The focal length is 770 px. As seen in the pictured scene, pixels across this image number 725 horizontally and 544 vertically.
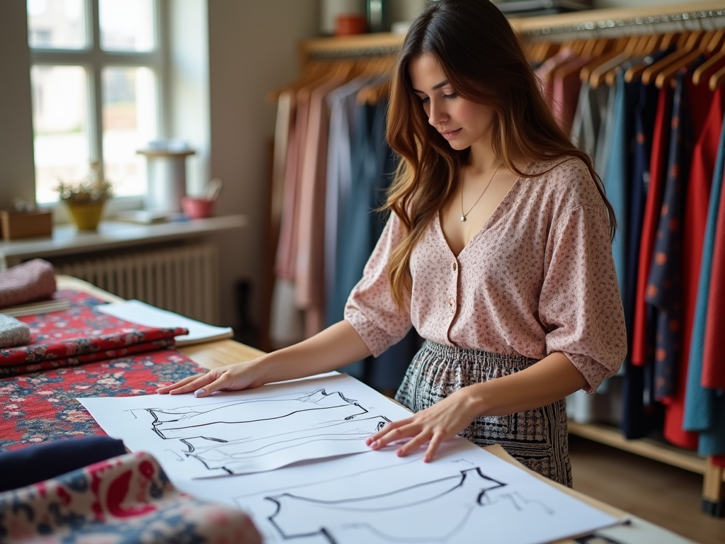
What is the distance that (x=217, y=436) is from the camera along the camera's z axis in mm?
1064

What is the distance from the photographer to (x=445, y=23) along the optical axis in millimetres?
1250

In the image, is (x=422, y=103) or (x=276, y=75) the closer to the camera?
(x=422, y=103)

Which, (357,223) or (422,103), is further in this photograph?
(357,223)

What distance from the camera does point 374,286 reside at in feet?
4.82

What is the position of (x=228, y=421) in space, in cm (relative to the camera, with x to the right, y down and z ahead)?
(-20, 22, 112)

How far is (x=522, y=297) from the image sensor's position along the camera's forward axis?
4.14 feet

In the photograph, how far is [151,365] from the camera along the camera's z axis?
1.40 m

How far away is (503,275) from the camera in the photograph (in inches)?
49.9

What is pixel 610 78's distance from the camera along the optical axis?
7.37ft

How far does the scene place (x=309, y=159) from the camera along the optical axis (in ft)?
10.2

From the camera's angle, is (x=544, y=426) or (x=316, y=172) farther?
(x=316, y=172)

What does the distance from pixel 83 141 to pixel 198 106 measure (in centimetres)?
48

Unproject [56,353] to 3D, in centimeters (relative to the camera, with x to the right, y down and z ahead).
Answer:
(-54, 14, 136)

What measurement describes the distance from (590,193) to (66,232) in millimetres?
2115

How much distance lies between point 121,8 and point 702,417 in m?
2.59

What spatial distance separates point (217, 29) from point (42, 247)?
1.20 metres

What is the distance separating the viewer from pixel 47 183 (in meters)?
2.95

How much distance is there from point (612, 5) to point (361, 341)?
1.89 metres

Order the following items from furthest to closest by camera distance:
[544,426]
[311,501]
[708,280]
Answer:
[708,280], [544,426], [311,501]

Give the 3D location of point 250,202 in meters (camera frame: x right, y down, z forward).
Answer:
(-0.50, -0.31, 3.43)

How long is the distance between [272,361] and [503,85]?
60 centimetres

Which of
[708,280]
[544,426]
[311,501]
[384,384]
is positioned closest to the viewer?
[311,501]
